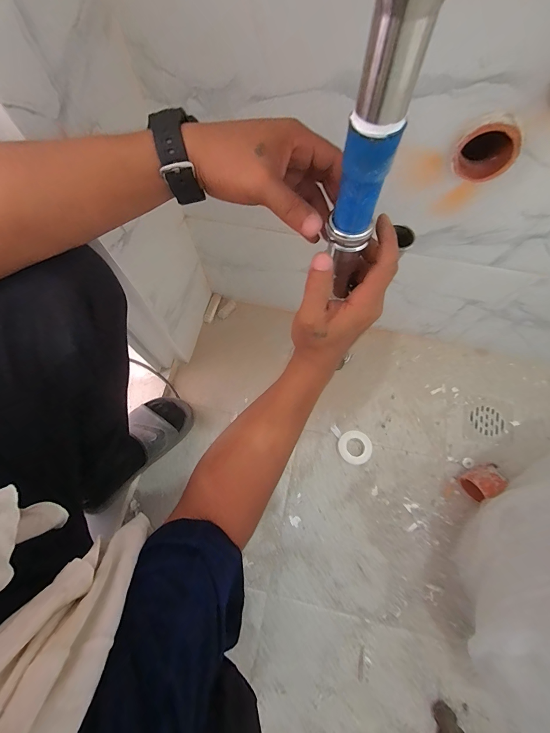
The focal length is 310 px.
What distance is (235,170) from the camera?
0.238 meters

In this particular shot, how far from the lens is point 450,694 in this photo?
0.502 m

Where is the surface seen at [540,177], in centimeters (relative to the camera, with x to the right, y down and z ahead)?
(30.8, -22.0, 36.1)

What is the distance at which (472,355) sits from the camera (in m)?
0.716

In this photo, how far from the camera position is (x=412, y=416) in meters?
0.671

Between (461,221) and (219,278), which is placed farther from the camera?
(219,278)

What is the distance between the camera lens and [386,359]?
2.348 ft

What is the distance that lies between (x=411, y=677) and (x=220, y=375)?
63.0 cm

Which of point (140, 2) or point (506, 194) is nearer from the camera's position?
point (140, 2)

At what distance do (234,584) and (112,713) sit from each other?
15.5 centimetres

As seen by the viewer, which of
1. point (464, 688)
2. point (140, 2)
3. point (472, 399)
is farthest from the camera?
point (472, 399)

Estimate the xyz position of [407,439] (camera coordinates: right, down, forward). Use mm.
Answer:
(280, 155, 656)

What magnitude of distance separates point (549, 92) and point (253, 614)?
2.606 ft

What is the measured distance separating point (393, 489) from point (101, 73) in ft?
2.457

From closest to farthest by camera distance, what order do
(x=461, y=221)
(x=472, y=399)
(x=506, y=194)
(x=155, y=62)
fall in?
(x=155, y=62), (x=506, y=194), (x=461, y=221), (x=472, y=399)

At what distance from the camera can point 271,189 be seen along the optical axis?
24.2 centimetres

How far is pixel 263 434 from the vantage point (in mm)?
346

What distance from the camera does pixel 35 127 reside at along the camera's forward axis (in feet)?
0.873

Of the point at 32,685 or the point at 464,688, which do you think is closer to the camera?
the point at 32,685

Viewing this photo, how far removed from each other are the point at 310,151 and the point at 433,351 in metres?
0.585

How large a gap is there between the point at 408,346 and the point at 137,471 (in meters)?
0.638

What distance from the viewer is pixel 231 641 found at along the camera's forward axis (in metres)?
0.282

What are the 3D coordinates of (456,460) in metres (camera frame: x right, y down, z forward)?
(0.372, 0.193, 0.636)
